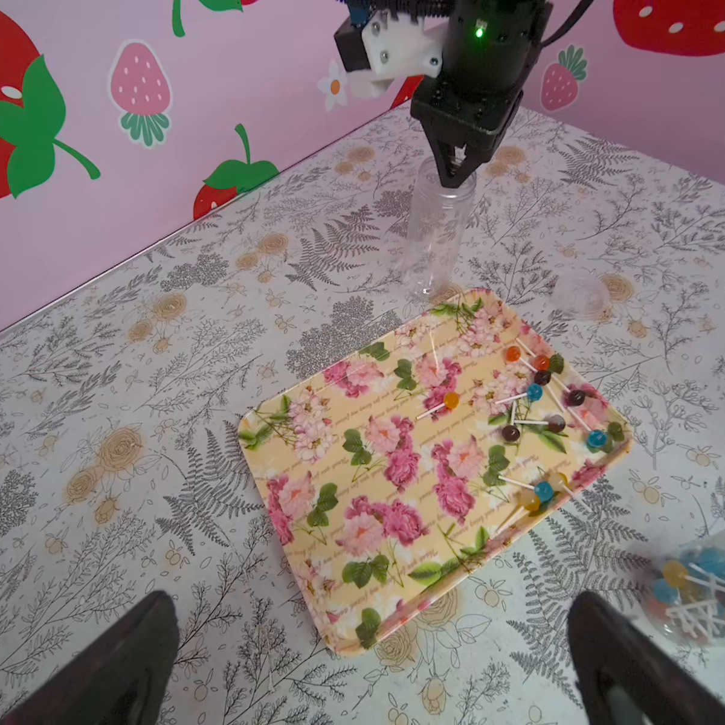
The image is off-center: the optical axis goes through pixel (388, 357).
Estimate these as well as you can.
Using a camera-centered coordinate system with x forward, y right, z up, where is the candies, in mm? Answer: (366, 144, -14)
